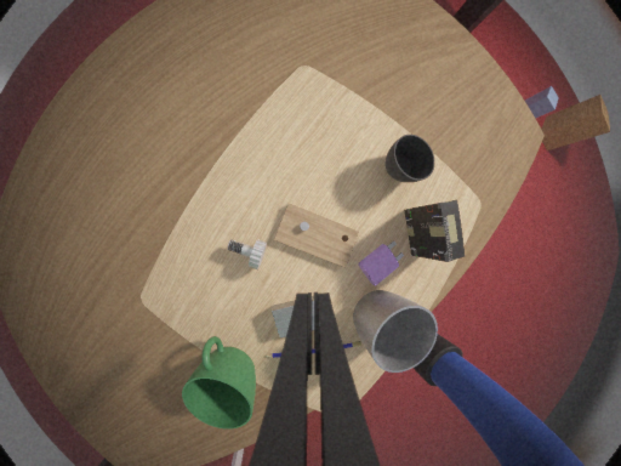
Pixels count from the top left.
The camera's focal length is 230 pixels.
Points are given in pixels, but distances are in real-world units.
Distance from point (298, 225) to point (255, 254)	7.3 centimetres
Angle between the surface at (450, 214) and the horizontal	0 degrees
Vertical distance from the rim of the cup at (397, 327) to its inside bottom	9.5 centimetres
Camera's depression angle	85 degrees
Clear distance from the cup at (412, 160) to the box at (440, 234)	3.4 centimetres
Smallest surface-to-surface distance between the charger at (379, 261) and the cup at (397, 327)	1.0 centimetres
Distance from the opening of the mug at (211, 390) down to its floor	9.6 centimetres
